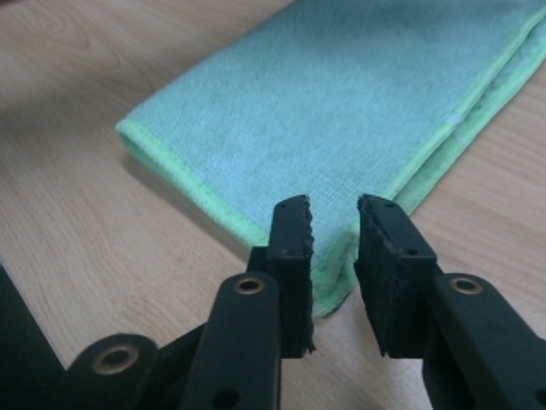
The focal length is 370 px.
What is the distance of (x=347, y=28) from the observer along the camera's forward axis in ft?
0.605

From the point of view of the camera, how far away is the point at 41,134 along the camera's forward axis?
20.0 centimetres

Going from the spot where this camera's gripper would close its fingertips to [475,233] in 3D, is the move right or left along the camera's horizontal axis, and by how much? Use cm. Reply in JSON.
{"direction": "right", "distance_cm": 5.2}

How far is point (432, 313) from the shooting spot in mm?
67

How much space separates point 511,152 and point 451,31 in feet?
0.226

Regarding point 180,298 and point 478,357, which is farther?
point 180,298

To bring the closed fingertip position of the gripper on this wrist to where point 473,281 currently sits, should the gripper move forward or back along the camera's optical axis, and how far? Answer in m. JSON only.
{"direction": "back", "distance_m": 0.044}

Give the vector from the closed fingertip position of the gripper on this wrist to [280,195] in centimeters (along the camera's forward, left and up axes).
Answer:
(1.5, 1.5, 1.0)

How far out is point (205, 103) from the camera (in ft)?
0.539

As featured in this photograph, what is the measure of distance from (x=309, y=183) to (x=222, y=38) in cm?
14.3

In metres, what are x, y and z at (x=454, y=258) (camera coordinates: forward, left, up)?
(0.119, -0.061, -0.018)

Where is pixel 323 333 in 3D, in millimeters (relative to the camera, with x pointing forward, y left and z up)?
(113, -16, -40)

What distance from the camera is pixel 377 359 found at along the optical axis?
10.6 centimetres

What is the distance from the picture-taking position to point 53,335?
13.1 cm

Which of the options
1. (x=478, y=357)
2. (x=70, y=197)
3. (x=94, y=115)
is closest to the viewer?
(x=478, y=357)

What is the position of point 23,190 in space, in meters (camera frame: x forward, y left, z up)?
(0.177, 0.113, 0.007)

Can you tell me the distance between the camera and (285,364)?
110 millimetres

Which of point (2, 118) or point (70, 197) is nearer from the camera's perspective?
point (70, 197)

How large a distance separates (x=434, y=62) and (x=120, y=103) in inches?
6.30

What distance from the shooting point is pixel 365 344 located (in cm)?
10.9

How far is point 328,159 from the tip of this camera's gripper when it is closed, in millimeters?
32

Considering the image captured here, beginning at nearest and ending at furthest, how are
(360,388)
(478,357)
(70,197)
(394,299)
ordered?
1. (478,357)
2. (394,299)
3. (360,388)
4. (70,197)

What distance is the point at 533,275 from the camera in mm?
111

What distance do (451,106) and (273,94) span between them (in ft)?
0.245

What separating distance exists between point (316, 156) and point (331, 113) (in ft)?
0.089

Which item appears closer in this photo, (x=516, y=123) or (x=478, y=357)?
(x=478, y=357)

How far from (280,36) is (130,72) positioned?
3.68 inches
